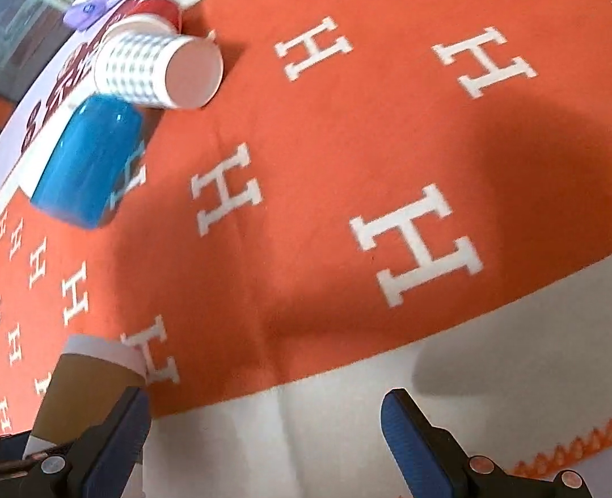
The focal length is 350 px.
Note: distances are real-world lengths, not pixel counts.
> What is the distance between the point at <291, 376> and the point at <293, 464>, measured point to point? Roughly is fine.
5 cm.
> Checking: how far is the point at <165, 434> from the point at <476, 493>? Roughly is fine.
19 cm.
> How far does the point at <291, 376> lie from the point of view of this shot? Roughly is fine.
16 cm.
